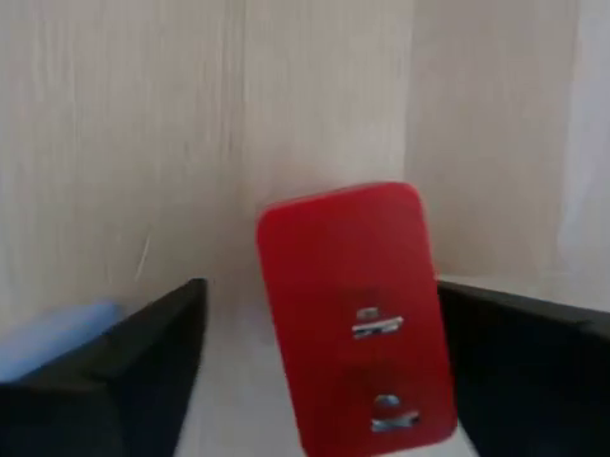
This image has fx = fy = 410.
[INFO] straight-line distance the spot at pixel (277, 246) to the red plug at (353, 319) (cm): 1.8
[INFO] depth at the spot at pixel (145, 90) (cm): 11.4
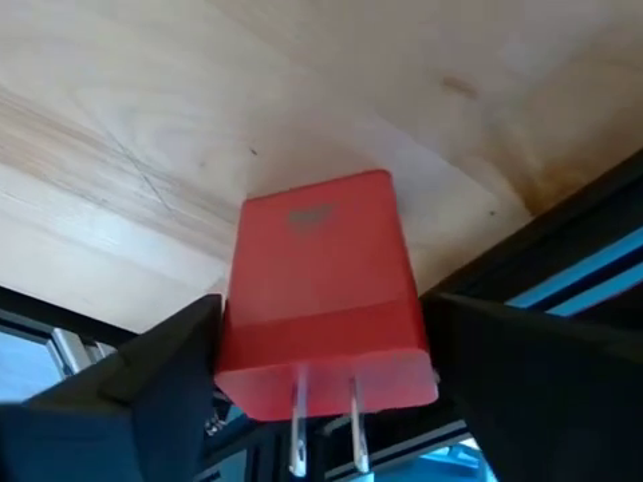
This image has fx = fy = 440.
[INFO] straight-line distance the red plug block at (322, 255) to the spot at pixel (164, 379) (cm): 4.9
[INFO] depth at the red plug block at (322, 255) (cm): 10.6
